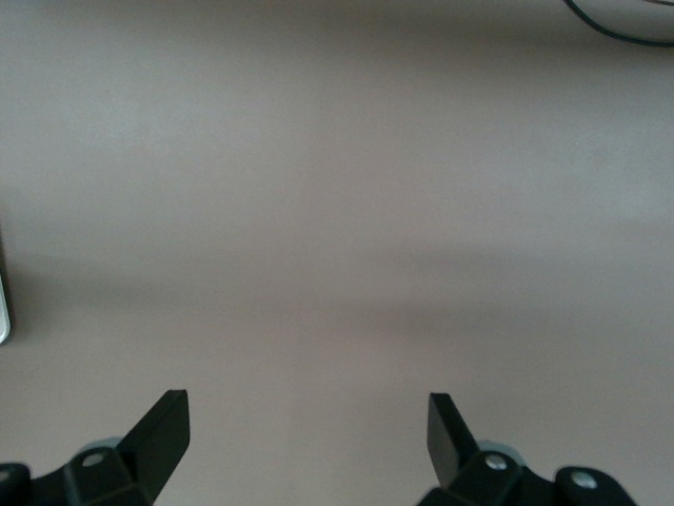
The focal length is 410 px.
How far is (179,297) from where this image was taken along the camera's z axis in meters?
0.562

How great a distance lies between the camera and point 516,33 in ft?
1.700

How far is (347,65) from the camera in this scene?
20.32 inches

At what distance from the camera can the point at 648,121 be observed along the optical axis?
0.547 meters

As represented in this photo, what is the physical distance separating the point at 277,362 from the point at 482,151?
0.408 meters

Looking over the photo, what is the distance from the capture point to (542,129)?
1.778ft

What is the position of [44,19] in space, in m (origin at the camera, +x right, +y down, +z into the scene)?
(-0.357, -0.285, 0.490)

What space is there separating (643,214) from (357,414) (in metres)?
0.502

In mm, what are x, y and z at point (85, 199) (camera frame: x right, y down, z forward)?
(-334, -72, 532)

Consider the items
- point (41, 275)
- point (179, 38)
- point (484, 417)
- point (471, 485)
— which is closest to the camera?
point (471, 485)

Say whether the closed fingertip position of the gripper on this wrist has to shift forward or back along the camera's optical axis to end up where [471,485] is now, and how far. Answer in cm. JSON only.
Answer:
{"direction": "back", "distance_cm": 6.7}

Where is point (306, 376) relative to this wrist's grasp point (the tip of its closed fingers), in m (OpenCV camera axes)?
(-0.036, 0.118, 0.429)

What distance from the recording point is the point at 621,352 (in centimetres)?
60.9

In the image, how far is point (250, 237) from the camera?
55.1 centimetres

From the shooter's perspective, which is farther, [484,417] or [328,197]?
[484,417]

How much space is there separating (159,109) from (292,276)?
275 mm

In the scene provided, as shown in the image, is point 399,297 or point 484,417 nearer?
point 399,297

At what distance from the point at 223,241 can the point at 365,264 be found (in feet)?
0.642

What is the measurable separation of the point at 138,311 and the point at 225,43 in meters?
0.373

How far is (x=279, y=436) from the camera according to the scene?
0.609 metres

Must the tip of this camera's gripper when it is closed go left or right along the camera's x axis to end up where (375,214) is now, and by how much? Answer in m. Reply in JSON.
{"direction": "right", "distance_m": 0.059}

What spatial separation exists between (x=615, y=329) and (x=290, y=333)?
1.582ft

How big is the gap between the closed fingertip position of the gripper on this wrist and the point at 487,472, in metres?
0.079

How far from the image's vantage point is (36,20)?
49.0cm

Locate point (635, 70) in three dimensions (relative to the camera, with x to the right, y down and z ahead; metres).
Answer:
(0.391, -0.244, 0.533)

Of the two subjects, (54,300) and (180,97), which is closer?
(180,97)

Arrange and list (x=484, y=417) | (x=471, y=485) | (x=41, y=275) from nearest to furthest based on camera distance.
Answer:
1. (x=471, y=485)
2. (x=41, y=275)
3. (x=484, y=417)
